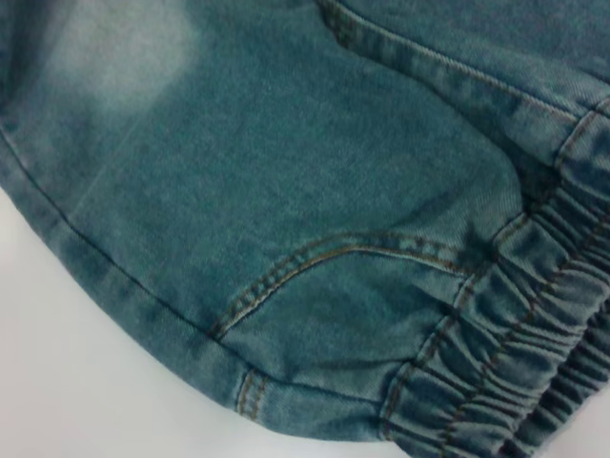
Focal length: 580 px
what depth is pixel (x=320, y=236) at 0.26 metres
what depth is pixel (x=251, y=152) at 0.29 metres
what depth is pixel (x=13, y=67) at 0.36 metres
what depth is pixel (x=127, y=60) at 0.34 metres
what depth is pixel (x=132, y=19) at 0.36 metres
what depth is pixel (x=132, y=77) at 0.34 metres
